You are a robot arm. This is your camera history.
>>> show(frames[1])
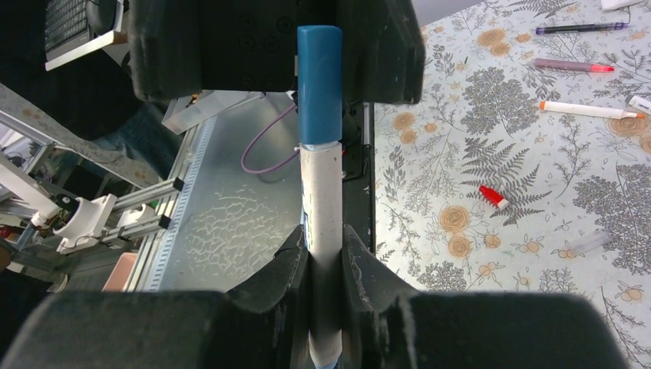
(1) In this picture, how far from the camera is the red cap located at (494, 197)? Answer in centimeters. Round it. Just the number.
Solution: 43
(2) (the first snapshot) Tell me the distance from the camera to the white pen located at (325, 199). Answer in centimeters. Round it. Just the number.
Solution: 10
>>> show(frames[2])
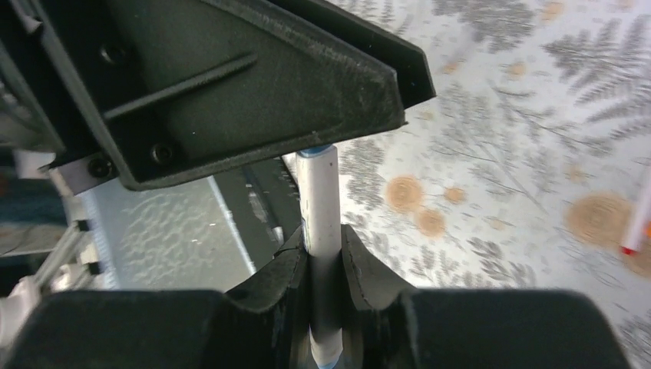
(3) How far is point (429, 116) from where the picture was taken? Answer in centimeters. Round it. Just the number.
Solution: 36
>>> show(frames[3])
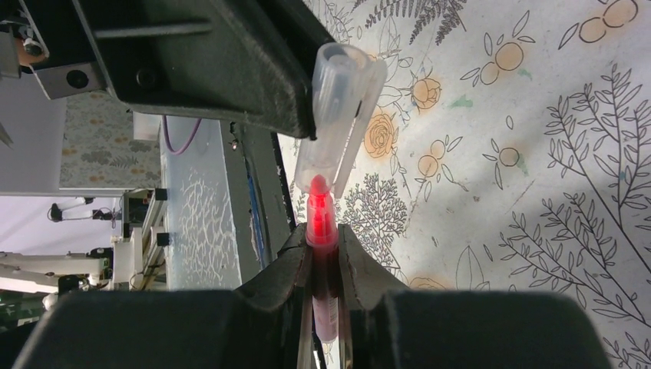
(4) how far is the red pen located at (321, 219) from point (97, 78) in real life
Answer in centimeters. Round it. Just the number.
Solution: 9
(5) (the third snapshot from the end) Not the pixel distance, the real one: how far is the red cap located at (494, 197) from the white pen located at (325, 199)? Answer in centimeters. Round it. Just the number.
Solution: 39
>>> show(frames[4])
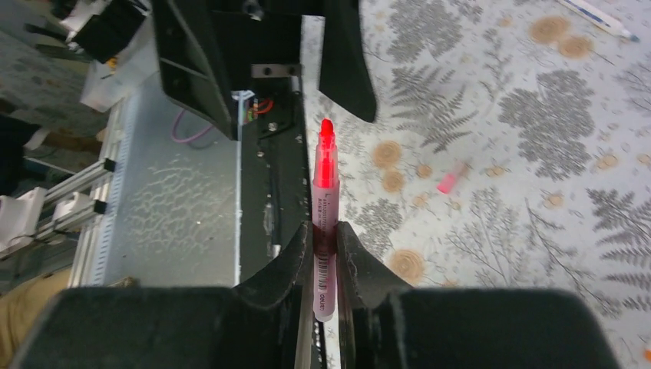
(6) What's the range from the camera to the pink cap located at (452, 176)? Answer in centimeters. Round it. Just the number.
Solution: 38
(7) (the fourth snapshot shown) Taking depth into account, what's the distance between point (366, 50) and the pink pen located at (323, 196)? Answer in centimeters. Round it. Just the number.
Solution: 45
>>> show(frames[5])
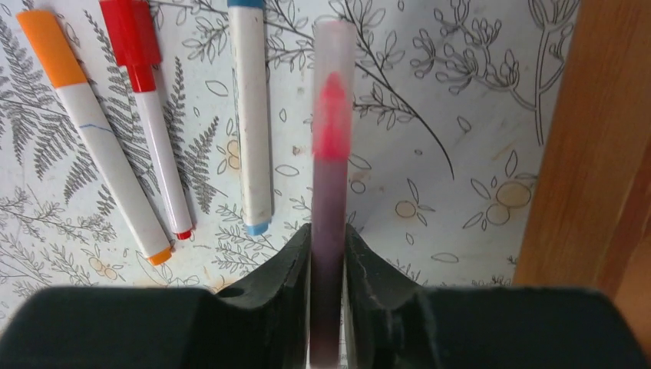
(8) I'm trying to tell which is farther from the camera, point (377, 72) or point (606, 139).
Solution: point (377, 72)
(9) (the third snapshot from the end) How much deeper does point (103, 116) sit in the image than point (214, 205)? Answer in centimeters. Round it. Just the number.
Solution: 168
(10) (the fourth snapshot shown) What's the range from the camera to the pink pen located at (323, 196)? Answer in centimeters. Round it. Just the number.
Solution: 13
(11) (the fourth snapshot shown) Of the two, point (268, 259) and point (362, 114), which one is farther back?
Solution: point (268, 259)
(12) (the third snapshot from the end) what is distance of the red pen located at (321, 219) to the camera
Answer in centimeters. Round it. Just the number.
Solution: 10
